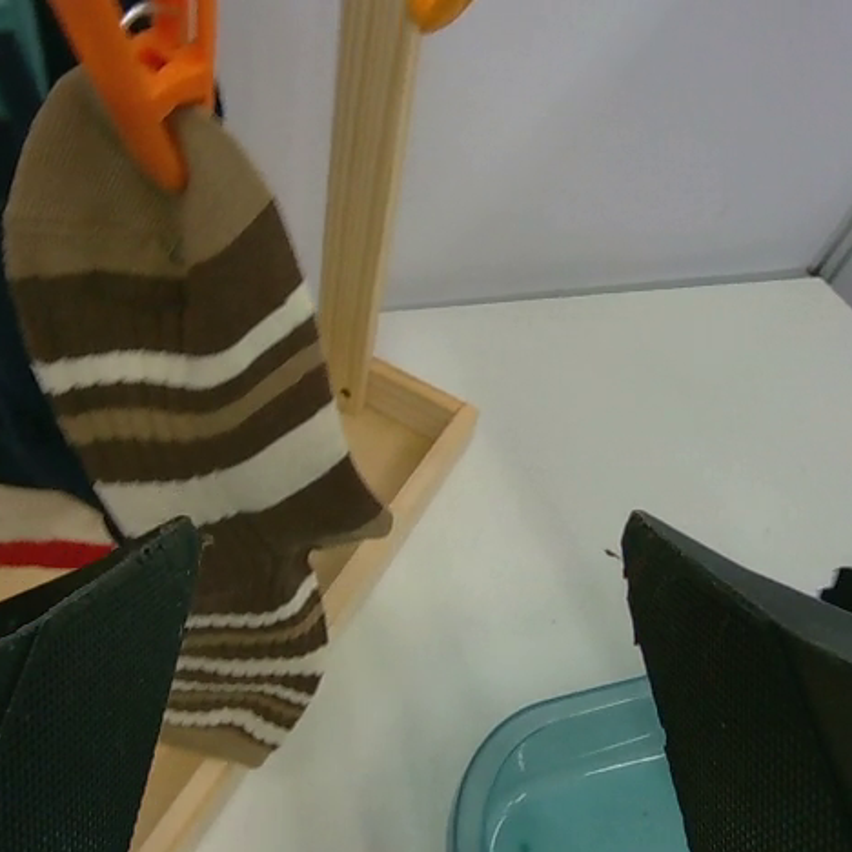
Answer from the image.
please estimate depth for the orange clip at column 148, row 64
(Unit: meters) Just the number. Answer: 0.15
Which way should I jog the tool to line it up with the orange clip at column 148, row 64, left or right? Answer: left
